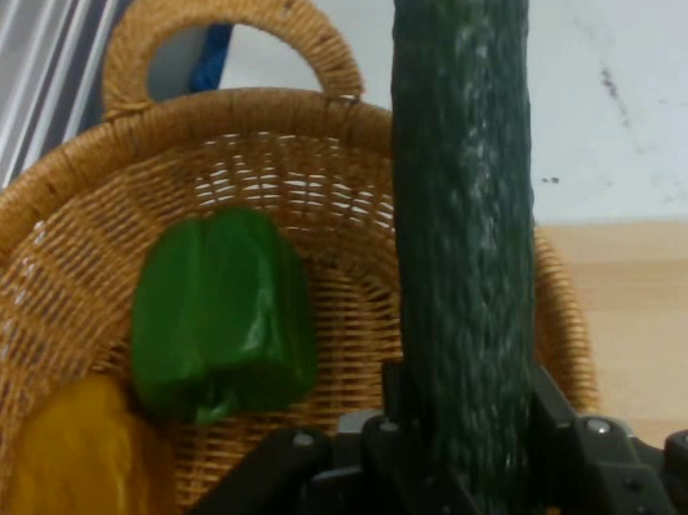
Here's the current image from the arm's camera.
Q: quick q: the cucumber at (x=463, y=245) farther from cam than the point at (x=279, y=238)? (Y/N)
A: N.
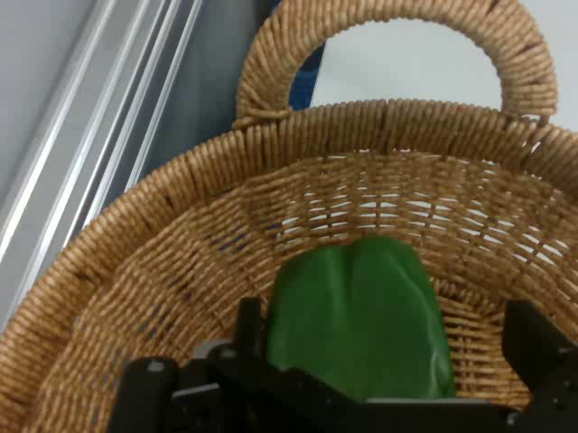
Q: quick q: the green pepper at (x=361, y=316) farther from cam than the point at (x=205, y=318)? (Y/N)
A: N.
